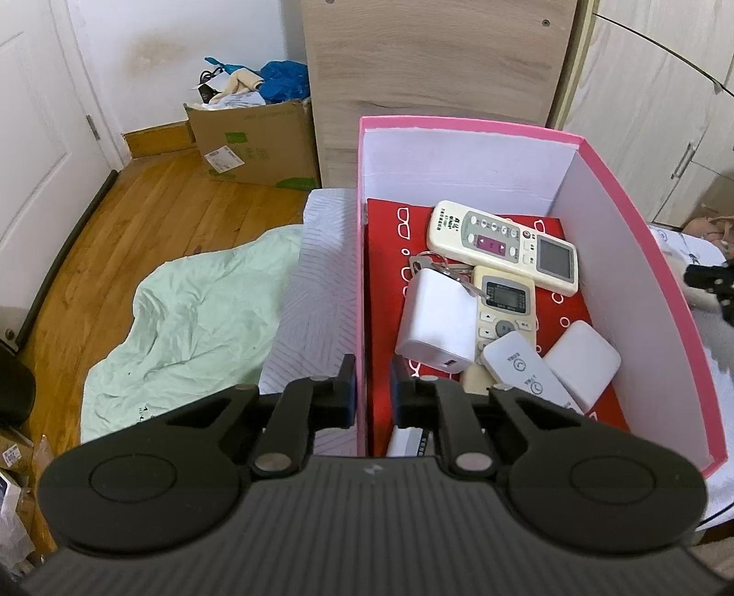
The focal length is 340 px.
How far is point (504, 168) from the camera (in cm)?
28.3
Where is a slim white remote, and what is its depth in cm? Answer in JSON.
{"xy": [464, 234], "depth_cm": 27.4}
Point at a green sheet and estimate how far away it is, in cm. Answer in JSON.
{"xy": [207, 313], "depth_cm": 63.0}
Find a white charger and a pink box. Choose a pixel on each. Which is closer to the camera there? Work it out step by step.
White charger: at (436, 332), depth ≈ 20.8 cm
Pink box: at (416, 160), depth ≈ 27.9 cm
Depths: 20.8 < 27.9
Closer to the camera: white charger
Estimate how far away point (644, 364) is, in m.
0.183
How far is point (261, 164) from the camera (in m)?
0.813
